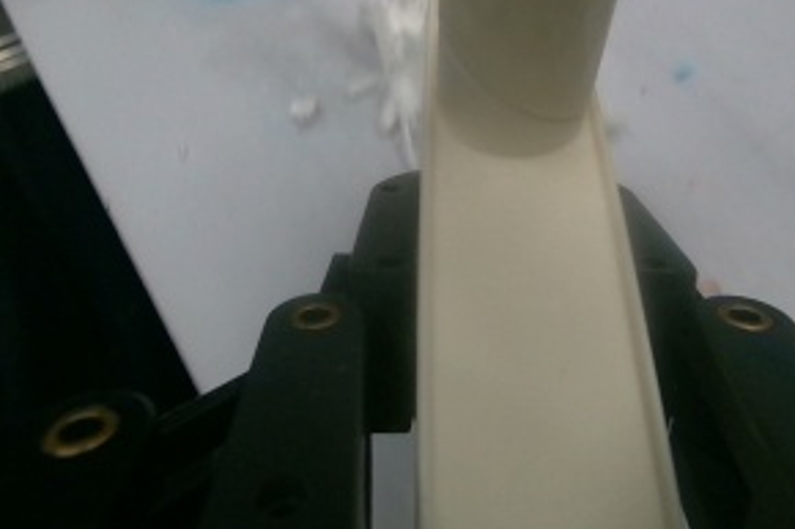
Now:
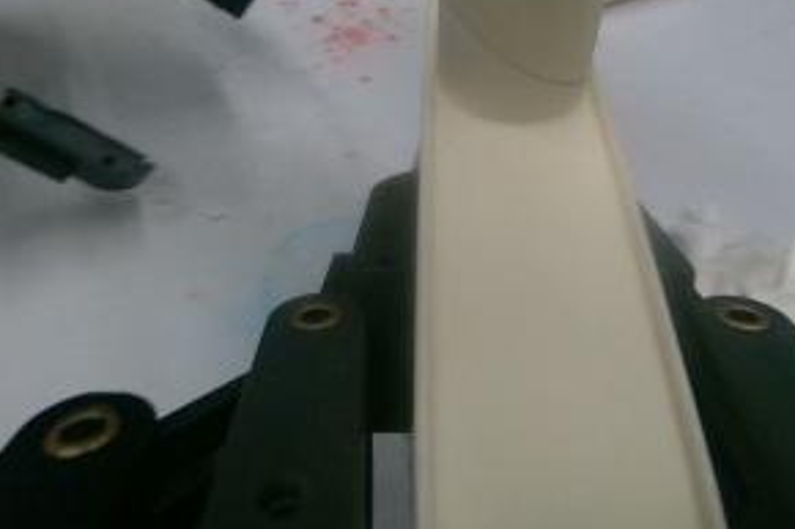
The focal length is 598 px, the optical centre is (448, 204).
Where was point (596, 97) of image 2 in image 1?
moved
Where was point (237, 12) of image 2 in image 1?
out of view
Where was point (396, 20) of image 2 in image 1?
out of view
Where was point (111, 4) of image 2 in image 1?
out of view
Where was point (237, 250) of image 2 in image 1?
out of view
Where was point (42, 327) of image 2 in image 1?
out of view
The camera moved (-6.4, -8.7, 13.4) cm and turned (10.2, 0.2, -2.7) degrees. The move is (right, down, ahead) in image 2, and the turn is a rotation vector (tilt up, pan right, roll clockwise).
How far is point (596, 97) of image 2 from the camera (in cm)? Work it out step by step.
Same point in image 1: it moved, so can't triangulate
Estimated depth: about 10.0 cm
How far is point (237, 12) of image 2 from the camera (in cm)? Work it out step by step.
Same point in image 1: out of view, so can't triangulate
Estimated depth: about 21.6 cm
